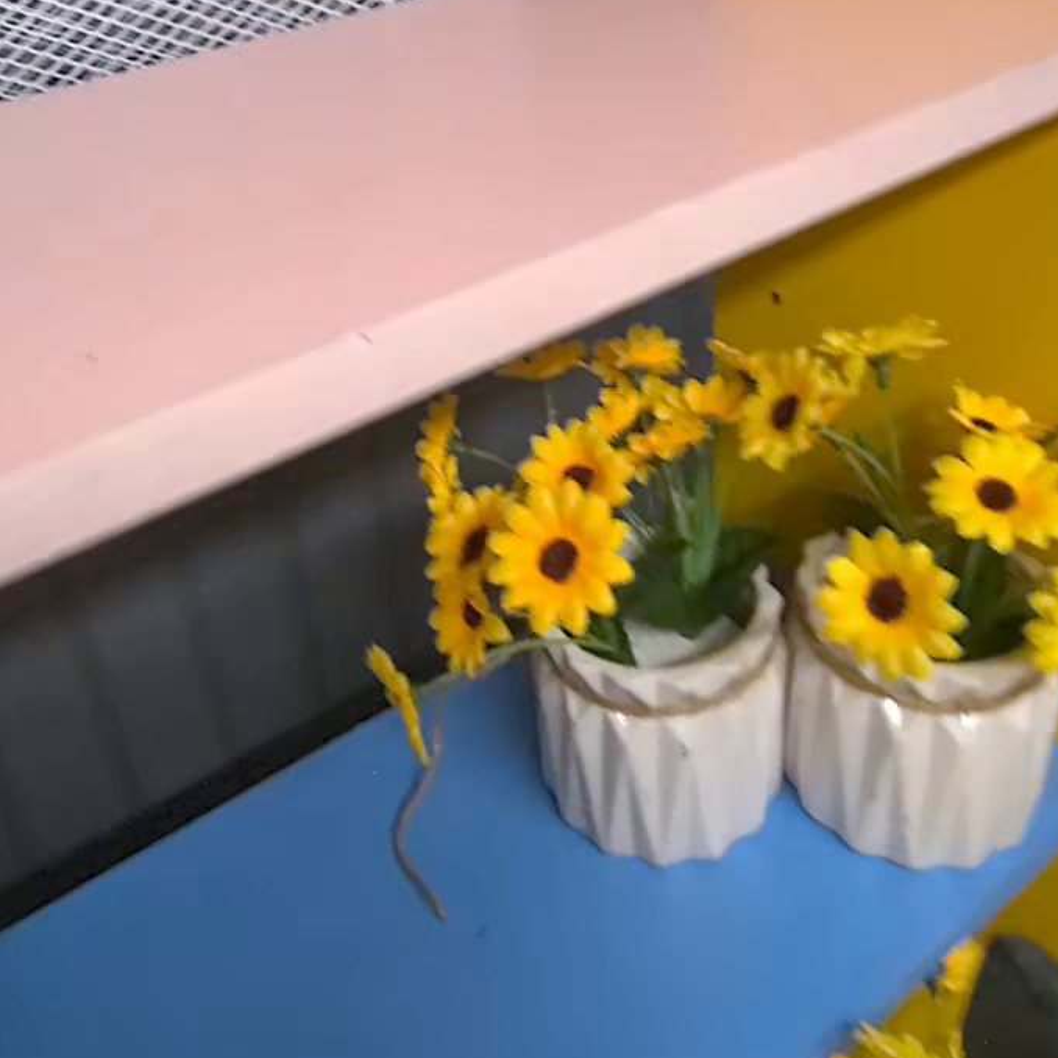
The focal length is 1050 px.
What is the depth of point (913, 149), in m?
0.19
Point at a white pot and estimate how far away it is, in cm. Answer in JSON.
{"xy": [921, 762], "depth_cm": 33.9}
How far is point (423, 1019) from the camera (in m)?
0.34
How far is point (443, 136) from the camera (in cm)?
21.1
